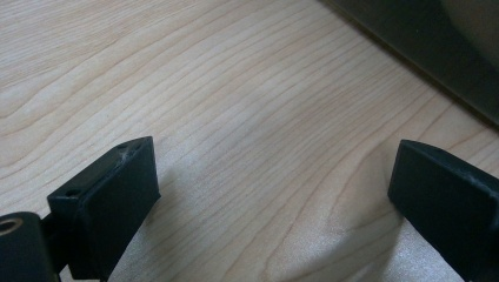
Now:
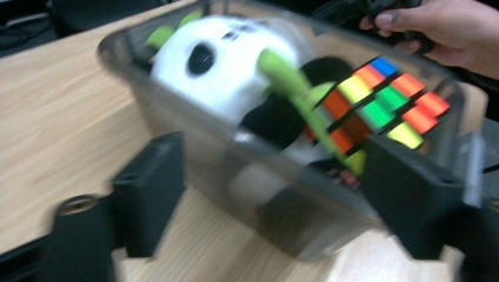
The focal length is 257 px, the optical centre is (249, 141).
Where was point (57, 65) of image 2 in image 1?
out of view
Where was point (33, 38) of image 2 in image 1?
out of view
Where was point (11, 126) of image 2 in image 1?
out of view
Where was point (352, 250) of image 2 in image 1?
out of view
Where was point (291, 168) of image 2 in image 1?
out of view
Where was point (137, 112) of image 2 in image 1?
out of view
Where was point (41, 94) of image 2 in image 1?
out of view
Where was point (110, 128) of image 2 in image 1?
out of view
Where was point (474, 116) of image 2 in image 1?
out of view
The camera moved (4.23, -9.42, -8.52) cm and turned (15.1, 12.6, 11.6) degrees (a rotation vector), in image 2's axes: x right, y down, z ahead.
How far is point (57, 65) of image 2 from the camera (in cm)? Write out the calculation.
Same point in image 1: out of view, so can't triangulate
Estimated depth: about 37.2 cm
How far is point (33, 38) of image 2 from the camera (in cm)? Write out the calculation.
Same point in image 1: out of view, so can't triangulate
Estimated depth: about 154.7 cm
